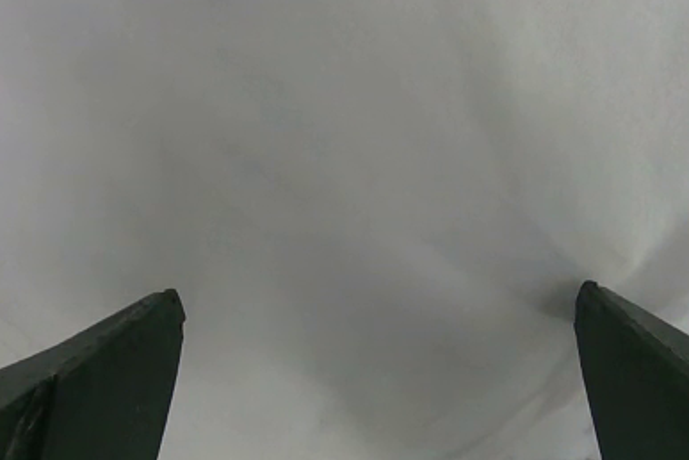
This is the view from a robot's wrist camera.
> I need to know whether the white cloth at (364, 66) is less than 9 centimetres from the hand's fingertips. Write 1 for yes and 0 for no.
1
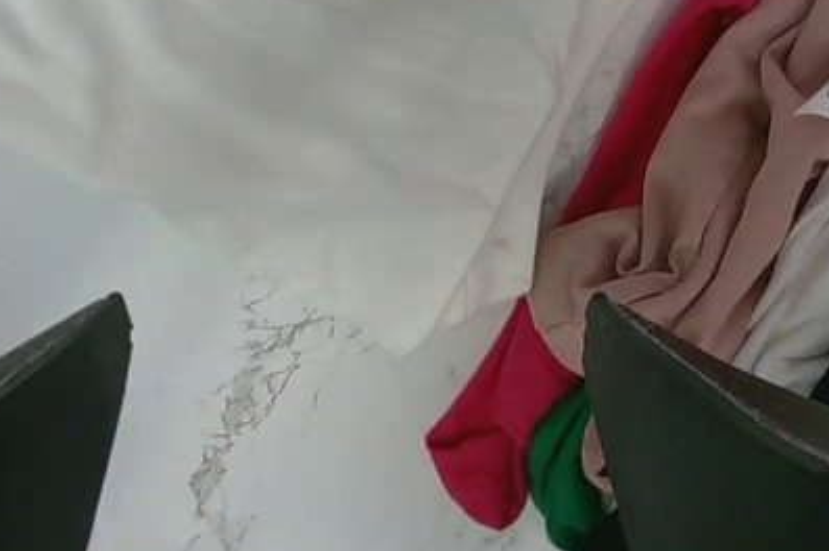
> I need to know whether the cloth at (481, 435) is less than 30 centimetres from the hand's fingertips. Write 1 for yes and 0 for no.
1
